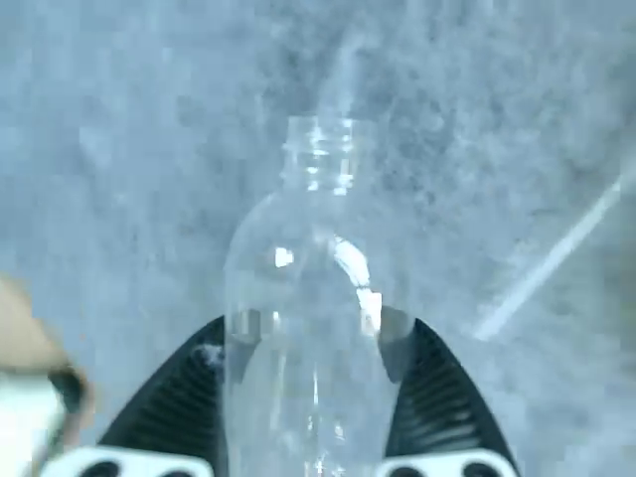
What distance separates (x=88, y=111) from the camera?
0.136 m

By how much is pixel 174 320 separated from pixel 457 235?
9.6 centimetres

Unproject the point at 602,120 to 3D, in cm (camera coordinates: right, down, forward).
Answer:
(8.1, -3.5, 13.3)

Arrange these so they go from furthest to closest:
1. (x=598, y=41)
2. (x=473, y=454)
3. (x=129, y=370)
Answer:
(x=129, y=370), (x=598, y=41), (x=473, y=454)

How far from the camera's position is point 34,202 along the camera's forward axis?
0.462ft

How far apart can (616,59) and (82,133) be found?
0.522 feet

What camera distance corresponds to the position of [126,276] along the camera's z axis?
0.477 feet

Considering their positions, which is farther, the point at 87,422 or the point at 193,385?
the point at 87,422

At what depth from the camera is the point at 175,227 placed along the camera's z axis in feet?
0.466

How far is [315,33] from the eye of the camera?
12.9 cm

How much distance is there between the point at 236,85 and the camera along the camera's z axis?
0.133m

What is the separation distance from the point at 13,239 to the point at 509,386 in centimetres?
16.9

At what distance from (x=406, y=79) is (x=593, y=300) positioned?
0.092 m

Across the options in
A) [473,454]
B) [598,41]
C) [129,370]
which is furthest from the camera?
[129,370]

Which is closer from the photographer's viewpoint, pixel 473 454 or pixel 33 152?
pixel 473 454

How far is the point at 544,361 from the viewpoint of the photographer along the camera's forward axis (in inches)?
5.87

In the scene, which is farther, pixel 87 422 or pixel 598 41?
pixel 87 422

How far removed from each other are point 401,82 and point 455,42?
1.8 centimetres

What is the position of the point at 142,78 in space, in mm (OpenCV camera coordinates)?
(-55, -48, 133)

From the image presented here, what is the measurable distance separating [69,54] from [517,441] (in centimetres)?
19.0

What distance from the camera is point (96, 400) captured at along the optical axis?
15.4cm

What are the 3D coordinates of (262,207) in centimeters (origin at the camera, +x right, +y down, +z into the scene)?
(-2.1, -1.0, 13.9)

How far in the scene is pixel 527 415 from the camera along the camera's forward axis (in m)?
0.153
